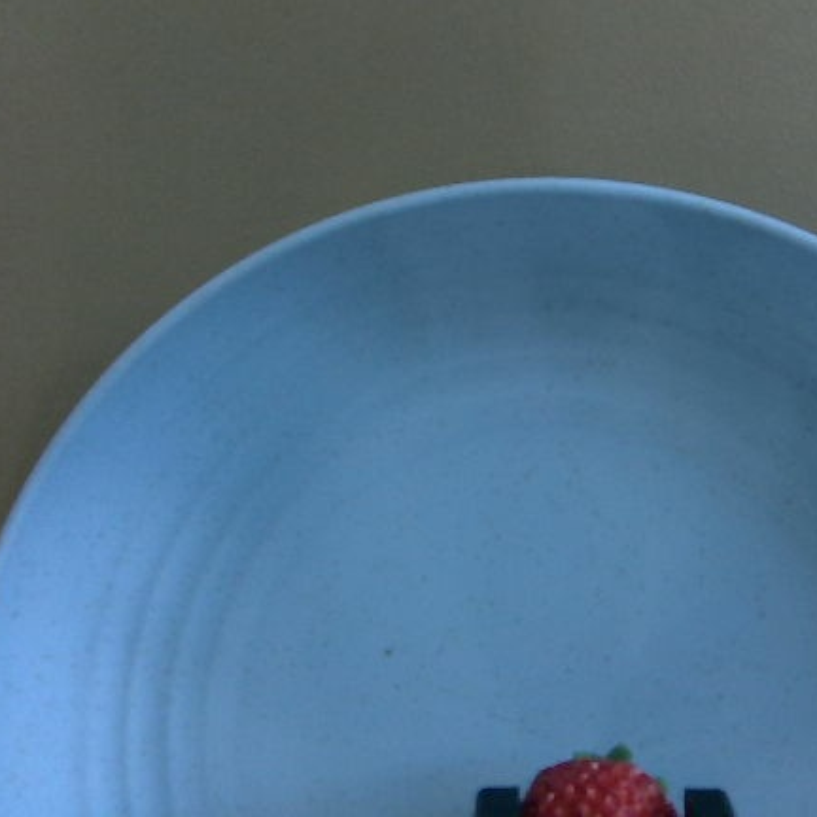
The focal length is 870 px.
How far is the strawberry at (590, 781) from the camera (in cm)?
13.4
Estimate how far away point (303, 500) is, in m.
0.19
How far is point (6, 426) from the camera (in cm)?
20.2
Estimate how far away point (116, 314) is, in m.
0.20
